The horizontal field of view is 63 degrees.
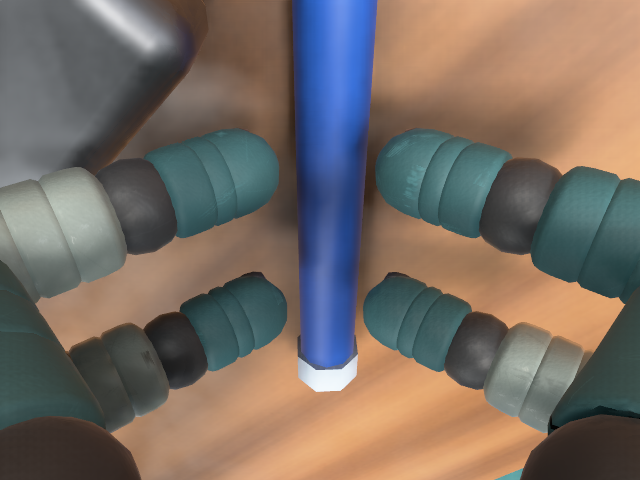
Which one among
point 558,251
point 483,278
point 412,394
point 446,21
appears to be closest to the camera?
point 558,251

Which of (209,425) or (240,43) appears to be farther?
(209,425)

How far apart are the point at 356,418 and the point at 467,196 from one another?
0.135 metres

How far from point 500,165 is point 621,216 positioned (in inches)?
0.76

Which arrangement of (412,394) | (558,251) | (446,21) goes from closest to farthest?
(558,251)
(446,21)
(412,394)

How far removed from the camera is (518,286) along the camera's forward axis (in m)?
0.153

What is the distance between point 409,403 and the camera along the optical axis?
19.0cm

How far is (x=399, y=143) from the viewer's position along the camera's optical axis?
91 mm

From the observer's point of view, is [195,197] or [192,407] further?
[192,407]

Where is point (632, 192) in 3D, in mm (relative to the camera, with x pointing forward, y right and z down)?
(74, 44, -7)

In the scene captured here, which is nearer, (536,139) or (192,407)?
(536,139)

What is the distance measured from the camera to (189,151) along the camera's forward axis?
0.086 meters

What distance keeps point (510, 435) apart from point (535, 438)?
11mm

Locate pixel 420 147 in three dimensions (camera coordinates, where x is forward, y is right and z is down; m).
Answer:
(0.089, 0.017, -0.016)

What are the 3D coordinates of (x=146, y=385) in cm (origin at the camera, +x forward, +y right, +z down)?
(10.0, -3.3, 2.8)

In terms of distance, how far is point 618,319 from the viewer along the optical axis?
0.207 ft

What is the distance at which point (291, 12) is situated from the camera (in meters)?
0.105

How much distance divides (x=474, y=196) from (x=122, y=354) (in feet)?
0.231

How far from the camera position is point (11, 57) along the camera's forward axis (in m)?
0.083

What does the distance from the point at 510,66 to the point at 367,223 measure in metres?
0.051

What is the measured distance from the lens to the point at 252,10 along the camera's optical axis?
0.343 ft

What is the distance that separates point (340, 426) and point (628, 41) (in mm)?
156

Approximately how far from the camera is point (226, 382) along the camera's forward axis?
0.599ft
